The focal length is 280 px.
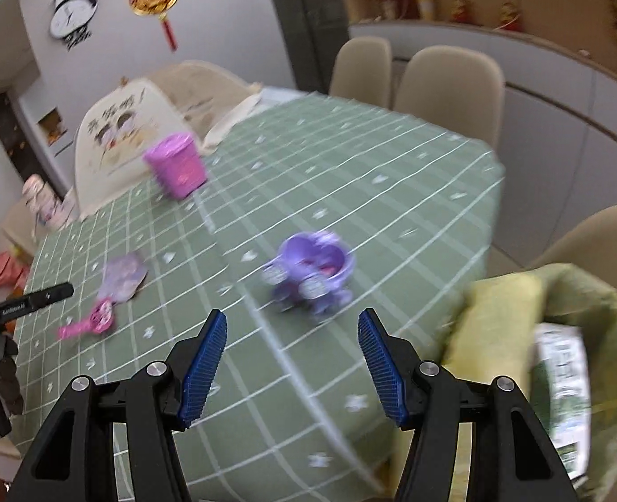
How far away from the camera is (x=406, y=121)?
1.552ft

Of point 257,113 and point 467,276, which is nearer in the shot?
point 467,276

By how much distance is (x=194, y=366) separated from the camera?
0.255ft

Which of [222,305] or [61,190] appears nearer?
[222,305]

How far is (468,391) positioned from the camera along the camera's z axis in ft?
0.23

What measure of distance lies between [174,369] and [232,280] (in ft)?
0.69

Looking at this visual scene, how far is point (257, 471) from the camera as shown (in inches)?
5.94

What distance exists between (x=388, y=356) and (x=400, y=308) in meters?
0.15

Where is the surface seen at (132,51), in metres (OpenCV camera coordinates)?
(-1.206, -1.403, 1.252)

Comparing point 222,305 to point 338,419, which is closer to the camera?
point 338,419

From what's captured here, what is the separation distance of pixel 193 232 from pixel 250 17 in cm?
210.4

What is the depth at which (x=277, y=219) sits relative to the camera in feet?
1.11

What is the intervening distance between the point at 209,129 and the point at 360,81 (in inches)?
31.57

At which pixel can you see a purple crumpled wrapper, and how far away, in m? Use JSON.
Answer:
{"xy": [123, 276], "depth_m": 0.318}

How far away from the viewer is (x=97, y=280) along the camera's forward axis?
0.33m

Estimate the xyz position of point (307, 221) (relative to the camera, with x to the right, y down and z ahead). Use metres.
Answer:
(-0.001, -0.035, 0.324)

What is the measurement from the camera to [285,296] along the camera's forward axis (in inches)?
9.31

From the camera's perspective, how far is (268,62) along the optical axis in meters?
1.81
